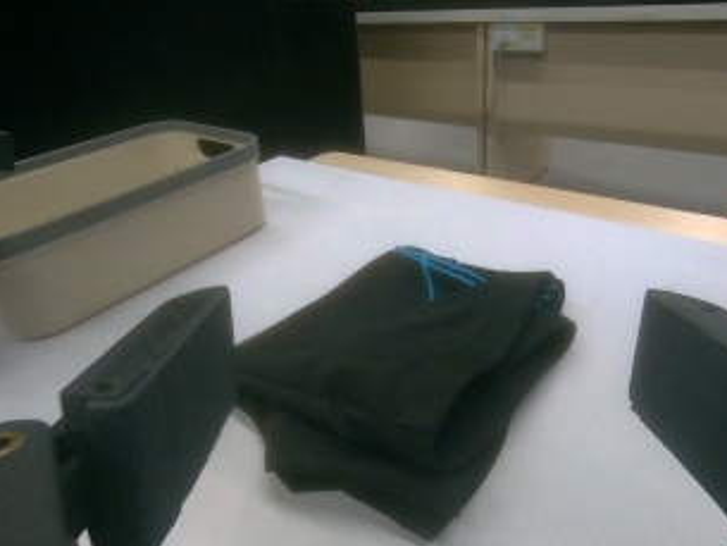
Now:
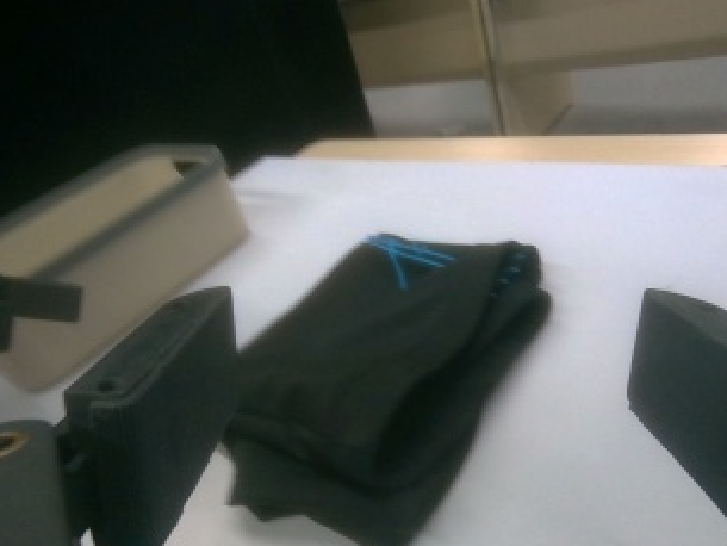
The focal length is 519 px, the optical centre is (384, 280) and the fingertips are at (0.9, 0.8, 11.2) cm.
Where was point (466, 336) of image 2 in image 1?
[506, 348]
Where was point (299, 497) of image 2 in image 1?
[342, 470]
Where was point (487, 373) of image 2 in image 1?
[518, 384]
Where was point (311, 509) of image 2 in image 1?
[352, 484]
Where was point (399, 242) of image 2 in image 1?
[431, 256]
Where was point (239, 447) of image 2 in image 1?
[274, 419]
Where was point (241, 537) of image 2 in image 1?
[271, 505]
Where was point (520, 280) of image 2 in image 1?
[549, 308]
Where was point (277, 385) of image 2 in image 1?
[322, 365]
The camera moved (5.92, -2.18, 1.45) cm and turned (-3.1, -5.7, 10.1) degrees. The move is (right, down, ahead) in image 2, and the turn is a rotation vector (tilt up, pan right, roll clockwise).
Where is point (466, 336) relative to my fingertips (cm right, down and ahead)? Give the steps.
Same point in image 1: (506, 348)
Lens distortion: small
Corrected for the turn = (506, 348) rotated by (3.1, 5.7, -10.1) degrees = (569, 294)
Shift in x = 569 − 466 = 103 px
Pixels from centre = 569 − 384 = 185 px
Depth = (focal length × move right − pixels from centre × move ahead) / shift = (519 × 5.92 − 185 × 1.45) / 103 = (3072.48 − 268.25) / 103 = 2804.23 / 103 = 27.2 cm
Right of the camera = (x − centre x) × depth / focal length = (466 − 384) × 27.2 / 519 = 4.3 cm
Down from the camera = (y − centre y) × depth / focal length = (336 − 280) × 27.2 / 519 = 2.9 cm
From the fingertips = (right, down, depth) − fingertips = (4.3, 2.9, 27.2) − (0.9, 0.8, 11.2) = (3.4, 2.1, 16.0) cm
Between the fingers? no
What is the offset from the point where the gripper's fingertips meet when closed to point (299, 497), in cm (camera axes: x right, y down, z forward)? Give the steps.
Same point in image 1: (342, 470)
Lens distortion: small
Corrected for the turn = (342, 470) rotated by (3.1, 5.7, -10.1) degrees = (425, 439)
Shift in x = 425 − 299 = 126 px
Pixels from centre = 425 − 384 = 41 px
Depth = (focal length × move right − pixels from centre × move ahead) / shift = (519 × 5.92 − 41 × 1.45) / 126 = (3072.48 − 59.45) / 126 = 3013.03 / 126 = 23.9 cm
Right of the camera = (x − centre x) × depth / focal length = (299 − 384) × 23.9 / 519 = -3.9 cm
Down from the camera = (y − centre y) × depth / focal length = (497 − 280) × 23.9 / 519 = 10.0 cm
From the fingertips = (right, down, depth) − fingertips = (-3.9, 10.0, 23.9) − (0.9, 0.8, 11.2) = (-4.8, 9.2, 12.7) cm
Between the fingers? no
